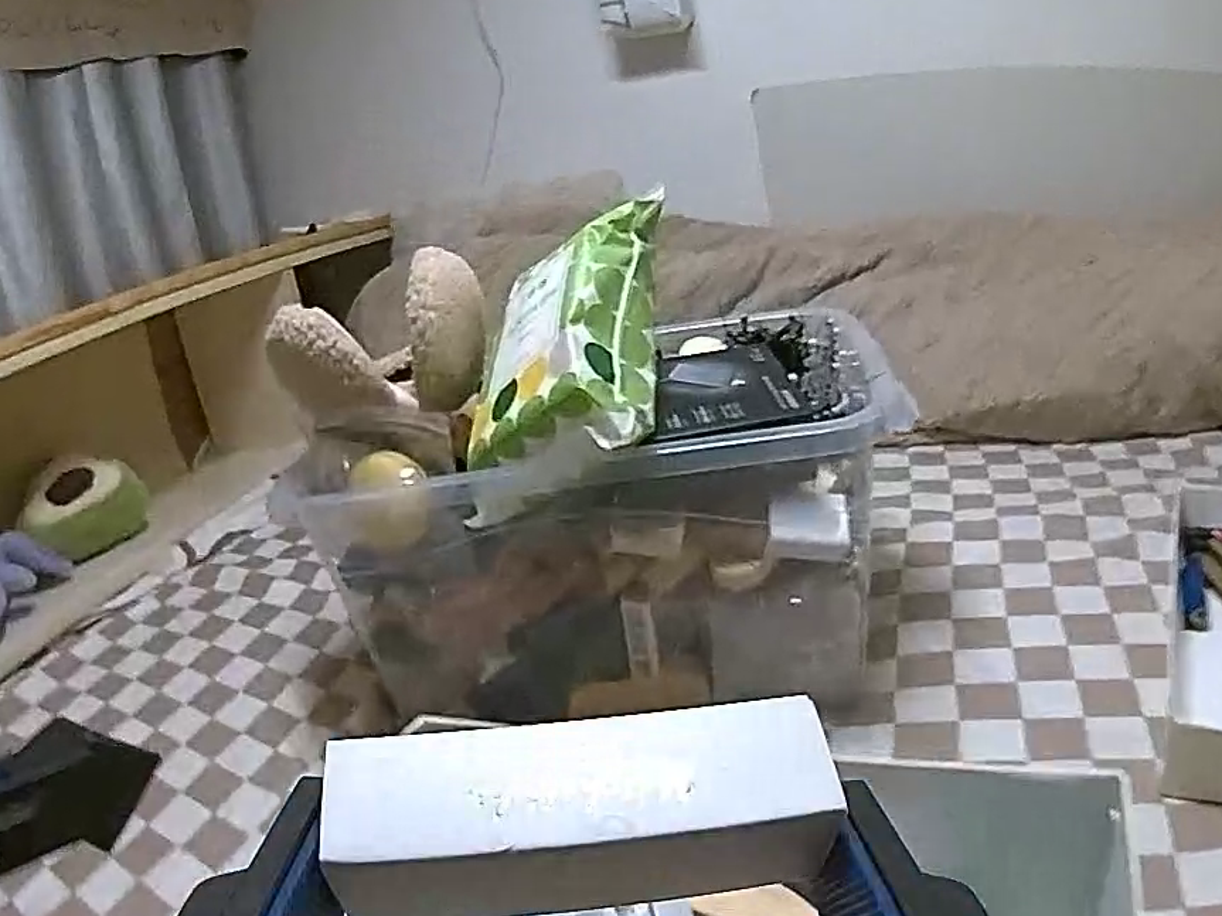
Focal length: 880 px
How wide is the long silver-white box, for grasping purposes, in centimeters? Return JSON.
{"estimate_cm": 2.3}
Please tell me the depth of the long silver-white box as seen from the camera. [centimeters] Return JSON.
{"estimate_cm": 9.8}
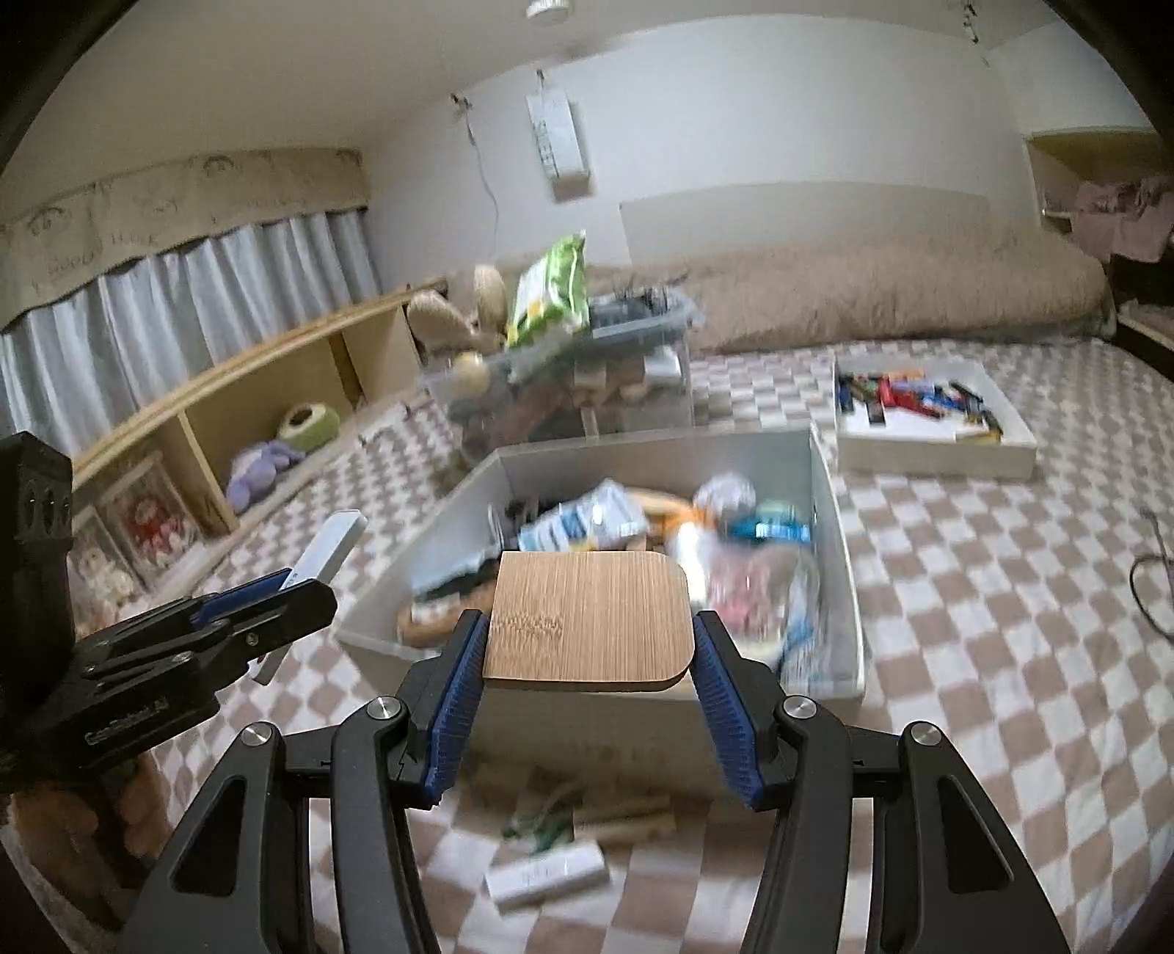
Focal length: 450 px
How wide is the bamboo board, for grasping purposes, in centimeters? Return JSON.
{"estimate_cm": 5.3}
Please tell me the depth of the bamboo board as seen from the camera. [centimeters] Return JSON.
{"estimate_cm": 11.6}
